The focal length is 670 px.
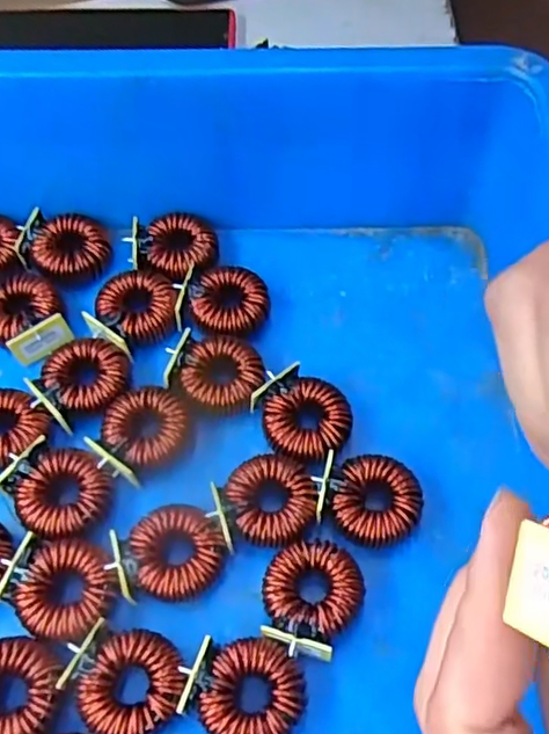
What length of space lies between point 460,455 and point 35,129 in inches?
9.09

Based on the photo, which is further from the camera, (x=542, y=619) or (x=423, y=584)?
(x=423, y=584)

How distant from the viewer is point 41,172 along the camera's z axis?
0.320 m

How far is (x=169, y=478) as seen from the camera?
0.283 metres

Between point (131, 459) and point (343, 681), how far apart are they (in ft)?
0.386

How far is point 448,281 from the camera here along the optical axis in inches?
12.81

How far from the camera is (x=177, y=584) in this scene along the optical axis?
243 millimetres

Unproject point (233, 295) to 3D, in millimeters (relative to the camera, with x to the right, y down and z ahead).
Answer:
(-19, -32, 309)

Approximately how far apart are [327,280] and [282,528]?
0.132 meters

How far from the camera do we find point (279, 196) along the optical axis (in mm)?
329

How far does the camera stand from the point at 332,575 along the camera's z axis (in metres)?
0.241

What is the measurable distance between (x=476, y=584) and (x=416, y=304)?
0.212 m

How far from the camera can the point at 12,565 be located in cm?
24.5

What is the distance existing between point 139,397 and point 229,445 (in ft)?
0.142

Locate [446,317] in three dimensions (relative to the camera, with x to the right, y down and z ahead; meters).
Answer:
(0.082, -0.023, 0.317)

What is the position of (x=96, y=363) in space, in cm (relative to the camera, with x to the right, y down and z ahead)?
(-7.7, -0.1, 29.6)

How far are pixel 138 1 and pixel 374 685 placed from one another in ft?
1.443

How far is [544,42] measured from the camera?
2.202 feet

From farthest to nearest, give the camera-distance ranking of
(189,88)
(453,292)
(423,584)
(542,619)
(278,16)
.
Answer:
(278,16) → (453,292) → (189,88) → (423,584) → (542,619)

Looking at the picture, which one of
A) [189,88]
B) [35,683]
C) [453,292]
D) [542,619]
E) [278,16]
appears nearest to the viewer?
[542,619]

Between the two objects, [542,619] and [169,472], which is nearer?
[542,619]

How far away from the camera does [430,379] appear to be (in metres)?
0.299
